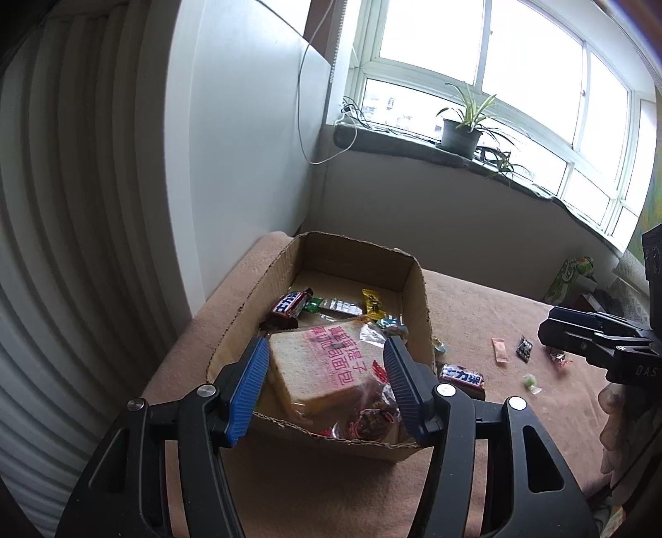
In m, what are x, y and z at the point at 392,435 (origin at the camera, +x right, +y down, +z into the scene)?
(0.059, 0.140, 0.186)

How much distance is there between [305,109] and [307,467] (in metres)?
0.626

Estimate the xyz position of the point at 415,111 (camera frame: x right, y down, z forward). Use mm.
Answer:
(522, -951, 1197)

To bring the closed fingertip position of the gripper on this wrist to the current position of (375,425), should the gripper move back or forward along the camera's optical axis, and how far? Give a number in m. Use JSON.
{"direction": "forward", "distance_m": 0.021}

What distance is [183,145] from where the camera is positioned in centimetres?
17.5

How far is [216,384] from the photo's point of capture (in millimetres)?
78

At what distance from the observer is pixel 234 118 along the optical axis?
24.9cm

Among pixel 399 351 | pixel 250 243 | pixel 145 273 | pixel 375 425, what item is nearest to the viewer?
pixel 399 351

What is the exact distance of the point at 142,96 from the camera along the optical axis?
122 millimetres

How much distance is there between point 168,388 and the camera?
193 mm

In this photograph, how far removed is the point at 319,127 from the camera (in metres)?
0.658

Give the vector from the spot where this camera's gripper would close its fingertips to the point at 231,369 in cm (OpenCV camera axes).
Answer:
(-3.6, 0.2, -4.2)

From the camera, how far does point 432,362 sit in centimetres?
19.0

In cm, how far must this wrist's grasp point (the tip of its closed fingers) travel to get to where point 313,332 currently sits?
10.5

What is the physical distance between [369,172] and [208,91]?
626 millimetres

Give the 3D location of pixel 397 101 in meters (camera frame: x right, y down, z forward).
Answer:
(0.414, -1.008, 1.184)

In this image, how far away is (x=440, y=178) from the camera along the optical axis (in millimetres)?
701

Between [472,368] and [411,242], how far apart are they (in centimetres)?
62.6

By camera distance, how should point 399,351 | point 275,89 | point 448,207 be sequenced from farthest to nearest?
point 448,207
point 275,89
point 399,351

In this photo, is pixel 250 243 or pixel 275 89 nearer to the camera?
pixel 275 89

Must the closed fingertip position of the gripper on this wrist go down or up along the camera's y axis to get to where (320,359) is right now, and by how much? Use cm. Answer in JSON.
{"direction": "down", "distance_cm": 3.6}

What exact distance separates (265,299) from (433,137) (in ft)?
4.865

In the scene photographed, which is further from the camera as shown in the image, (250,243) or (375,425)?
(250,243)

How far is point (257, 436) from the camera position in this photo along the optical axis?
17.3cm

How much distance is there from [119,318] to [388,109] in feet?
5.078

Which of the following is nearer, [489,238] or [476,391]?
[476,391]

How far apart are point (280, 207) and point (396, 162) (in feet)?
1.344
